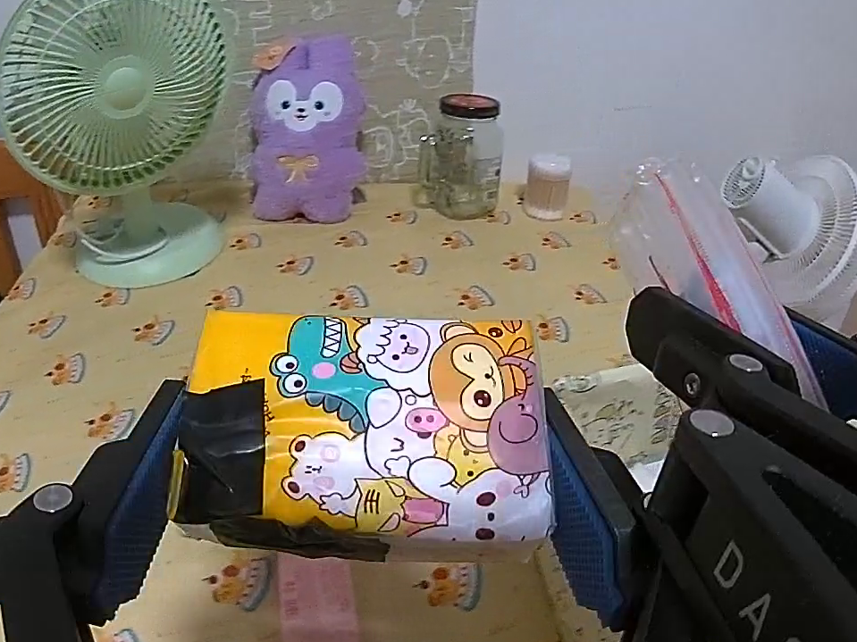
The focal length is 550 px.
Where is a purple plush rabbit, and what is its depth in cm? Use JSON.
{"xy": [306, 131], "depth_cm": 62.1}
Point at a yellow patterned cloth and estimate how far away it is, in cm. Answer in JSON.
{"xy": [438, 256], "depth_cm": 58.5}
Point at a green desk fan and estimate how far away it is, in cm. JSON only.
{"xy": [116, 113], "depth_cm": 41.3}
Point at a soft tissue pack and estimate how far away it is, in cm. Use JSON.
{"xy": [393, 426], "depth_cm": 10.2}
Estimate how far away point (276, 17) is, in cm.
65.2
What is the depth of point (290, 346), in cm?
11.4
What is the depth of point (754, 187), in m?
0.627
